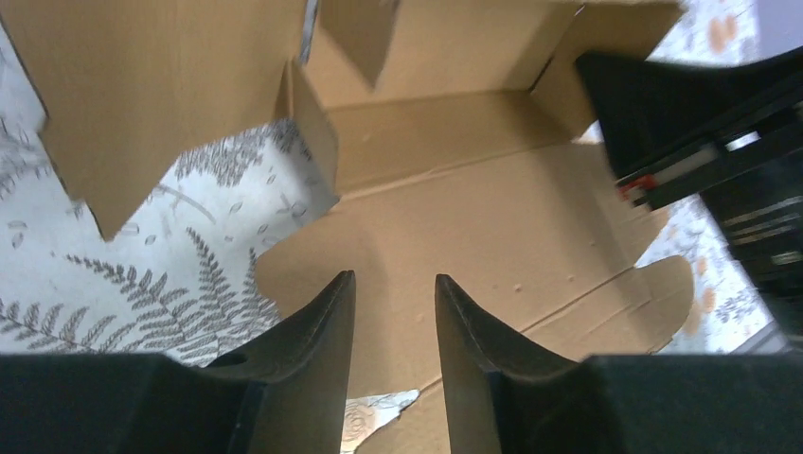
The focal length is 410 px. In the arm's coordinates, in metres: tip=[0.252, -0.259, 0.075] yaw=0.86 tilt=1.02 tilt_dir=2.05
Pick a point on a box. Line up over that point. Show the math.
Box: at (433, 101)
Going straight down, the gripper lands at: (359, 276)
Gap right in the image ≈ 0.058 m
Gap up in the image ≈ 0.096 m
Image right, in the arm's axes = (cos(yaw), sin(yaw)) = (cos(0.86), sin(0.86)) = (0.652, 0.758)
Image up, in the arm's axes = (-sin(yaw), cos(yaw)) = (-0.758, 0.652)
Move = gap right × image right + gap up × image up = 0.058 × (0.652, 0.758) + 0.096 × (-0.758, 0.652) = (-0.035, 0.107) m
Target = tip + move = (0.252, -0.259) + (-0.035, 0.107) = (0.217, -0.152) m
Distance to move = √((-0.035)² + 0.107²) = 0.113 m
Lined up to begin with (within 0.02 m)? 0.113 ≥ 0.02, so no
